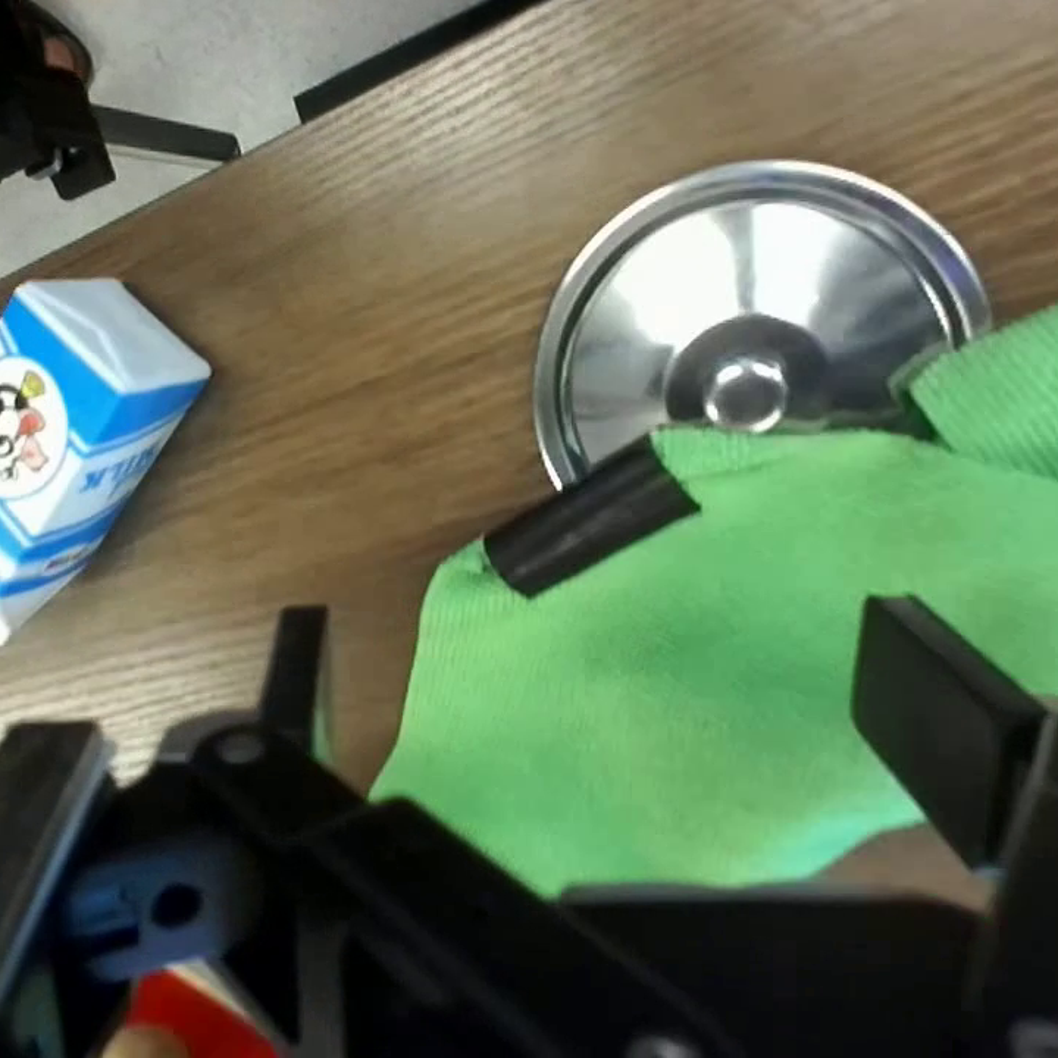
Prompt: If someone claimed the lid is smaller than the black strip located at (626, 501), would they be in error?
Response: yes

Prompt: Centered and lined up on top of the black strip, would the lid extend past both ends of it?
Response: yes

